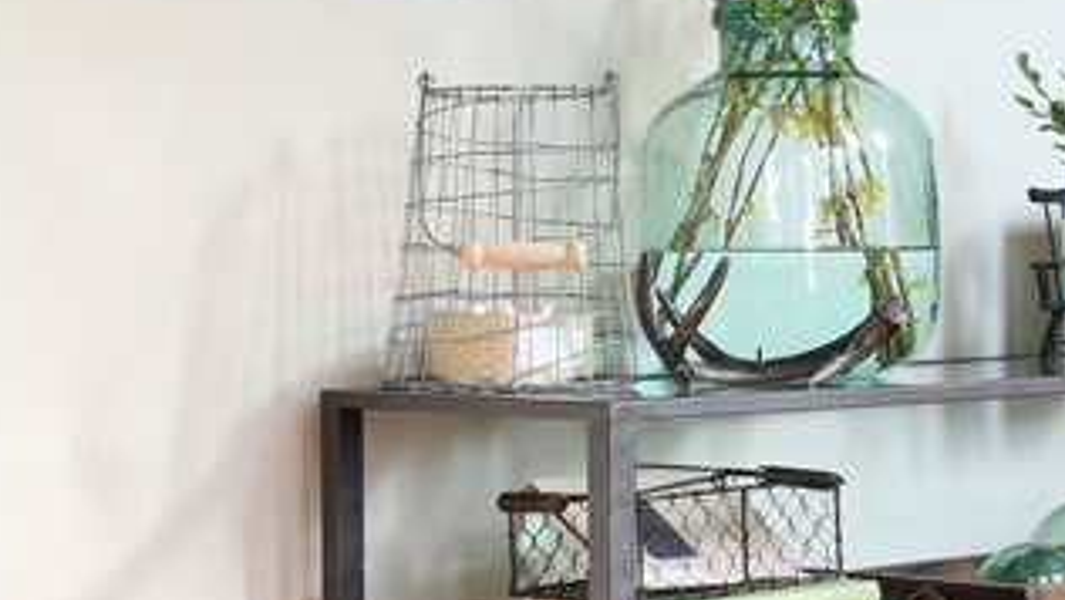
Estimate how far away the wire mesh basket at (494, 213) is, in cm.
222.9
